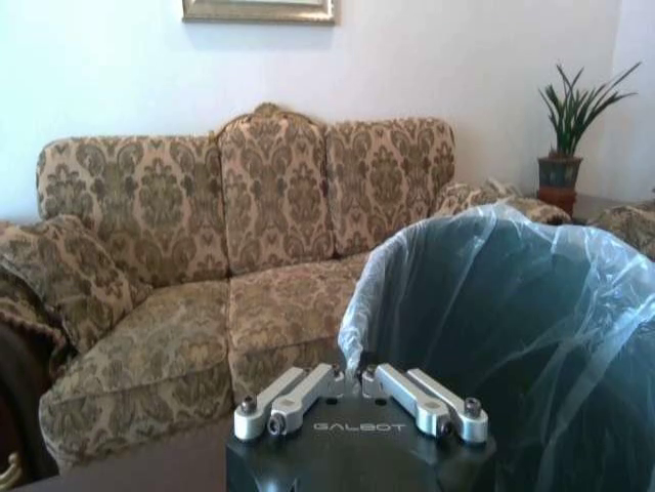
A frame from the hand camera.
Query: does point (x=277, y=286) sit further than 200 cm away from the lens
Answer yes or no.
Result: no
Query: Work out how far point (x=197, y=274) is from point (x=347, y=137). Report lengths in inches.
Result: 35.3
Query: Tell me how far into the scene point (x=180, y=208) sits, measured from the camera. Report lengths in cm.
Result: 152.2
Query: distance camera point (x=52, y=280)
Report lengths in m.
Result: 1.067
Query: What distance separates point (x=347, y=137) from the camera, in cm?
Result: 172.9
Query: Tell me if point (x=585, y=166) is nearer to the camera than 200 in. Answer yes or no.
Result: yes
